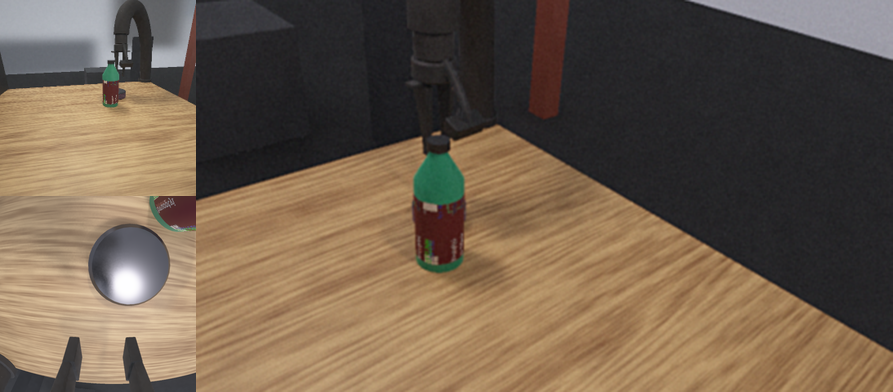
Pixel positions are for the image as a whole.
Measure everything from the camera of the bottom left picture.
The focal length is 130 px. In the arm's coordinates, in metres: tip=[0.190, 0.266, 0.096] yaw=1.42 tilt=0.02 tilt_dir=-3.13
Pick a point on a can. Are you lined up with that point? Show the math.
Can: pixel (129, 264)
Spot straight below the gripper: (102, 293)
Offset right in the picture ≈ 0.024 m
Offset up in the picture ≈ 0.043 m
Picture right, in the arm's axes = (cos(yaw), sin(yaw)) = (cos(1.42), sin(1.42)) = (0.150, 0.989)
Picture up, in the arm's axes = (-sin(yaw), cos(yaw)) = (-0.989, 0.150)
Move = offset right × picture right + offset up × picture up = 0.024 × (0.150, 0.989) + 0.043 × (-0.989, 0.150) = (-0.039, 0.030) m
Goal = tip + move = (0.190, 0.266) + (-0.039, 0.030) = (0.151, 0.296) m
Distance to move = √((-0.039)² + 0.030²) = 0.049 m
Lined up (within 0.02 m)? 0.049 ≥ 0.02, so no
